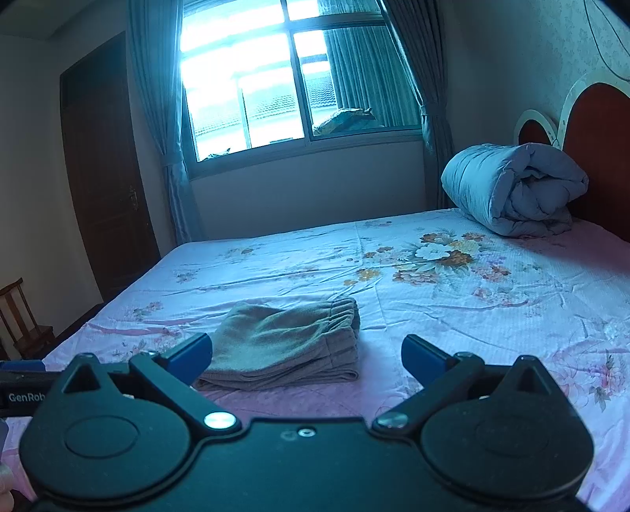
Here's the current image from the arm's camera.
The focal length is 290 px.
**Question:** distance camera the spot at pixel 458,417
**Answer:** 0.054 metres

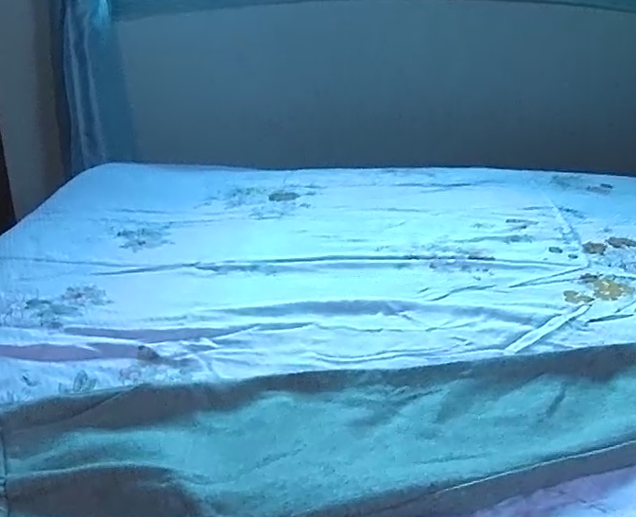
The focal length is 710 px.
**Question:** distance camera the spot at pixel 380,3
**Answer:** 1.835 metres

